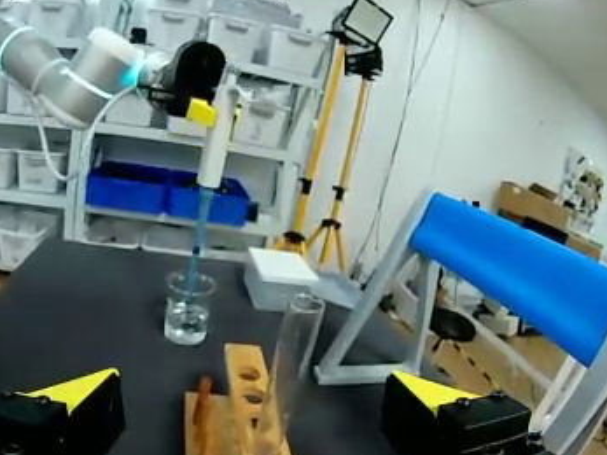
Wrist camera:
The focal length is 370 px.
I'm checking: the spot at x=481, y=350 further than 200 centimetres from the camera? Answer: yep
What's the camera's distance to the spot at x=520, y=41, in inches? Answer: Looks like 111.2 inches.
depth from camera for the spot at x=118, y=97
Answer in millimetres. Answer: I'd say 541 millimetres.
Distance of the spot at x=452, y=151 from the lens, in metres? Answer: I'd say 2.887 metres.
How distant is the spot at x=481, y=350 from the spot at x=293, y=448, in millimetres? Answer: ~2549 millimetres
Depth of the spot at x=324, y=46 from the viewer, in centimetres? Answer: Approximately 180.5 centimetres.
